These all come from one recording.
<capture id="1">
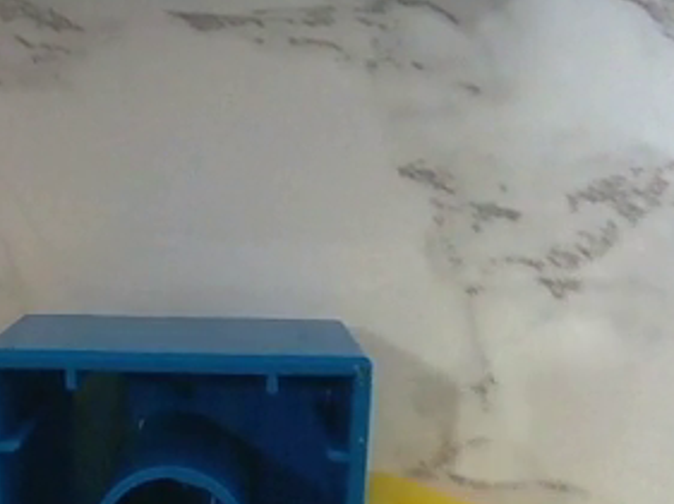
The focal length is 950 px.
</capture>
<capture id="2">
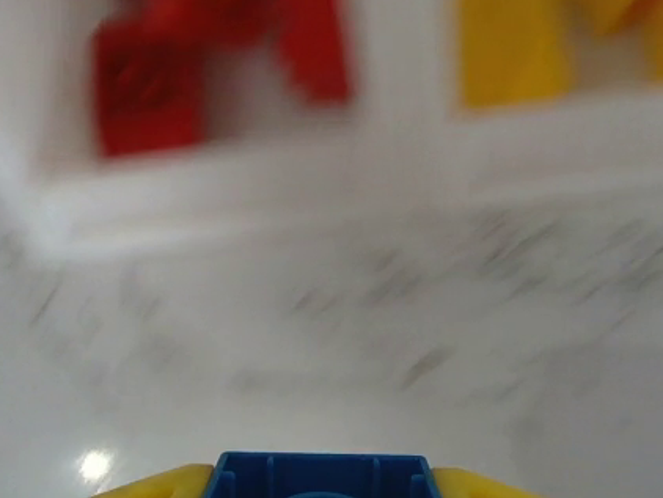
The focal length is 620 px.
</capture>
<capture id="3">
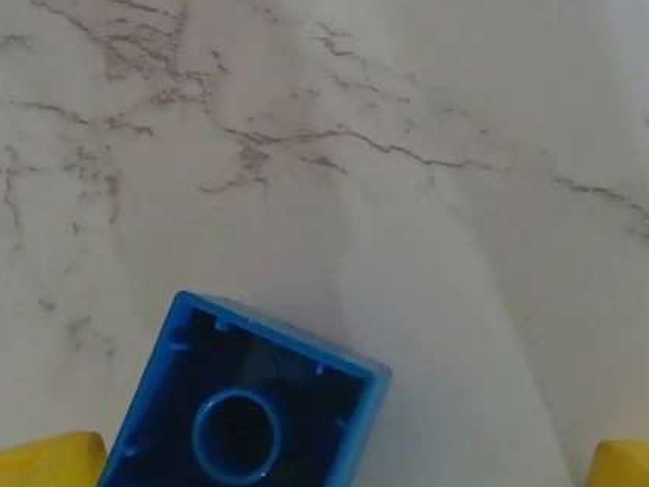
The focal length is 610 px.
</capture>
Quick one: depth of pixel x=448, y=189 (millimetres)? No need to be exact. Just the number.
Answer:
105
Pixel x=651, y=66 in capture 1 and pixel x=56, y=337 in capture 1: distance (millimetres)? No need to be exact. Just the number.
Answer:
64
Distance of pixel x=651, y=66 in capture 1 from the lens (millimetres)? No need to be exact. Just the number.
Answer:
100
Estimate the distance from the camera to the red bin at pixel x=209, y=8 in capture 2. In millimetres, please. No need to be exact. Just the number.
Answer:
190
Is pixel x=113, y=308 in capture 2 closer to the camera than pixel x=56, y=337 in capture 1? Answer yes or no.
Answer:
No.
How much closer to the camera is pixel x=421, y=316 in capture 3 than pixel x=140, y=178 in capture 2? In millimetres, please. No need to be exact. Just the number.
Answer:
71
